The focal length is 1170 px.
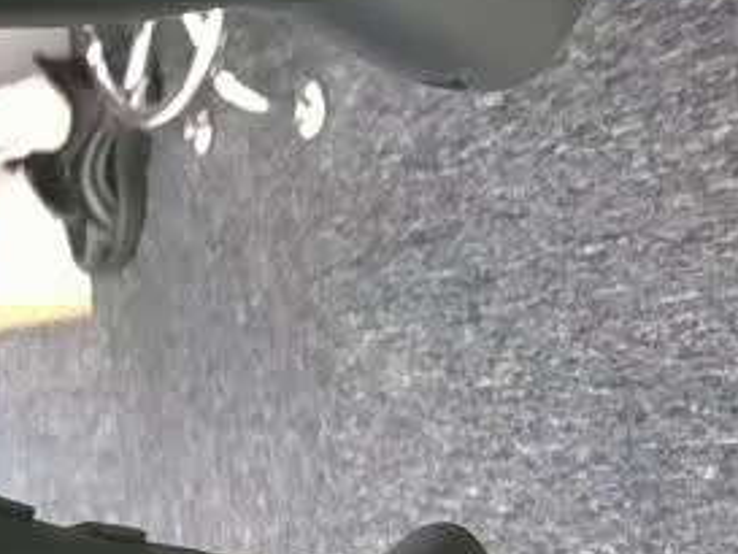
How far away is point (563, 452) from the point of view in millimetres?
868

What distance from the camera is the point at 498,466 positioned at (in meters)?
0.937

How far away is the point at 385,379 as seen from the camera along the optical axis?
107.1 cm

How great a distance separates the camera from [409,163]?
3.354 feet

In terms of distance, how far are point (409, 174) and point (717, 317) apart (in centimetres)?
36.1

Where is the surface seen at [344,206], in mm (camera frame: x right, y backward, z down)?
(-17, -1115, -63)

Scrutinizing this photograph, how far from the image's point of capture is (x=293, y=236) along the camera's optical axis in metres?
1.196

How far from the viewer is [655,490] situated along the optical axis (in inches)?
31.00

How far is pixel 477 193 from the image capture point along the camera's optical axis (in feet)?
3.103

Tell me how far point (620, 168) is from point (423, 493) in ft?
1.214

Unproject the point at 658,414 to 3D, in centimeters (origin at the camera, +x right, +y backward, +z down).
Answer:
(20.0, -78.2, 9.4)

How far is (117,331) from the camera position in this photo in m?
1.597

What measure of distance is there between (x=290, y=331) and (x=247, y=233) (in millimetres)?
130

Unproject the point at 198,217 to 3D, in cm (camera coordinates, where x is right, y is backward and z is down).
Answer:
(-18.1, -137.4, -6.3)

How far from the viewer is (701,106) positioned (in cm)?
74.3
